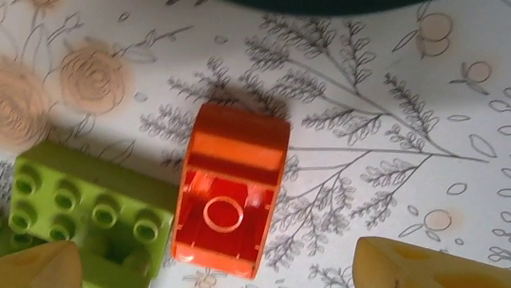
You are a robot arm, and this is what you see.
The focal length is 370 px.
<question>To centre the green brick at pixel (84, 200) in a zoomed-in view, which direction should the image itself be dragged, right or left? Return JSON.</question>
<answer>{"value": "right"}</answer>
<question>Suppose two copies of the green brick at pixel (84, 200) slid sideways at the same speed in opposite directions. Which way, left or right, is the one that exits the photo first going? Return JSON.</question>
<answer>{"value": "left"}</answer>
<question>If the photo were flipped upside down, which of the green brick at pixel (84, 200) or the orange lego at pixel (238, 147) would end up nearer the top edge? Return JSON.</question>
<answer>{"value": "the green brick"}</answer>
